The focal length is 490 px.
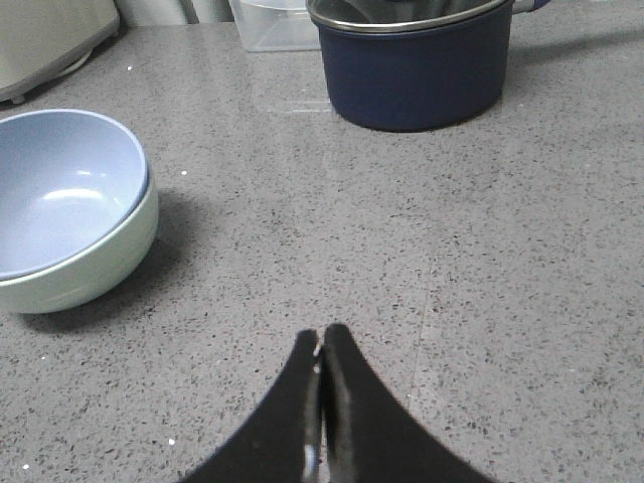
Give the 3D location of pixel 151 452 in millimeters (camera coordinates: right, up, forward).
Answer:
(-79, -105, 235)

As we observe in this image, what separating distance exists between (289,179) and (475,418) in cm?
21.9

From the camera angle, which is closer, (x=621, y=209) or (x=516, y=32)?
(x=621, y=209)

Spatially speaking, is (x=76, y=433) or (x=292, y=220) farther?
(x=292, y=220)

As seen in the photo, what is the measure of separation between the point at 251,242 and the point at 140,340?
92 millimetres

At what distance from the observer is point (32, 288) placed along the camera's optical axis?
263 mm

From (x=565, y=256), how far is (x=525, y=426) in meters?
0.109

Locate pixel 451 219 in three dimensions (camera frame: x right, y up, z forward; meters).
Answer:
(0.085, 0.006, 0.319)

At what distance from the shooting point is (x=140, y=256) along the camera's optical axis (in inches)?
12.04

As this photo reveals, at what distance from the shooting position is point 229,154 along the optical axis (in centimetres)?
41.9

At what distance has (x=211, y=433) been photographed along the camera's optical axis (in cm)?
23.7

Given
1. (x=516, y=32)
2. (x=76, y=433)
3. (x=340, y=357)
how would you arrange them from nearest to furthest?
(x=340, y=357) < (x=76, y=433) < (x=516, y=32)

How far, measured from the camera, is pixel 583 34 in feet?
1.585

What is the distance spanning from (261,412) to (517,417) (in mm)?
180

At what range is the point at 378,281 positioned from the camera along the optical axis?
0.954 ft

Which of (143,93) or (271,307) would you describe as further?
(143,93)

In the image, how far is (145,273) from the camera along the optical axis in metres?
0.326

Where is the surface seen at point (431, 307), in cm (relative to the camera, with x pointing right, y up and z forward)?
(6.1, -4.2, 27.1)

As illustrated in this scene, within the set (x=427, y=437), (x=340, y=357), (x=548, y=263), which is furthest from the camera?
(x=548, y=263)

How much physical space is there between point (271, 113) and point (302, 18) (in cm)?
14.9

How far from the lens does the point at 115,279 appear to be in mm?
293

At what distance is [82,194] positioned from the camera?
352 millimetres

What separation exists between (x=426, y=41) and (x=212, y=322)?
0.783ft
